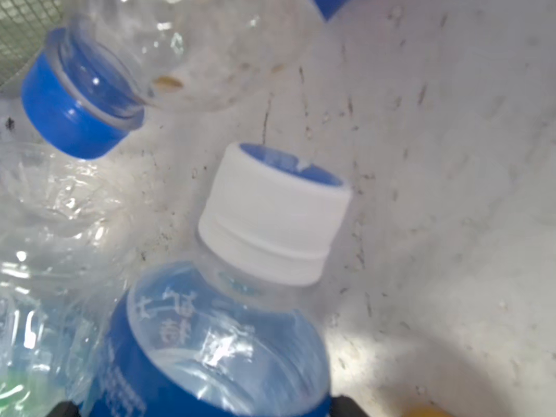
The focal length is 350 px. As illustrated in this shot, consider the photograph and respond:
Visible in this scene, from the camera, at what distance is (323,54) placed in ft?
0.350

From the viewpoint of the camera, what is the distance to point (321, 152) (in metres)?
0.113

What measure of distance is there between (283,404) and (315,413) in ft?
0.037

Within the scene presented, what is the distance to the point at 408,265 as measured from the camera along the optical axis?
114 millimetres

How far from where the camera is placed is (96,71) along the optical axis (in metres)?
0.080

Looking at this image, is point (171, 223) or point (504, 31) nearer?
point (504, 31)

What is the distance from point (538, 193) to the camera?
0.104m

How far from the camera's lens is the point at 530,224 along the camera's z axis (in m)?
0.105

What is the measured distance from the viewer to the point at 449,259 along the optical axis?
0.365 feet

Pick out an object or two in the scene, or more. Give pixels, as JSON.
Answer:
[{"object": "blue-label bottle", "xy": [211, 400]}]

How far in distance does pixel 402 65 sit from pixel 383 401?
97 mm

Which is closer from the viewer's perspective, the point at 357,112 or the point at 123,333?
the point at 123,333

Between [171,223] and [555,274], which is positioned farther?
[171,223]

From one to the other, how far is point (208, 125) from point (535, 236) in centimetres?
9.5

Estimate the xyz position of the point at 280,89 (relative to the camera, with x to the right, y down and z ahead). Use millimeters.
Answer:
(0, -34, 111)

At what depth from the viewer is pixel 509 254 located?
108 millimetres

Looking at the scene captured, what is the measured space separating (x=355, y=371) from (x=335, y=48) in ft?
0.315

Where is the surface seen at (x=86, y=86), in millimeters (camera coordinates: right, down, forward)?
(-48, -29, 80)
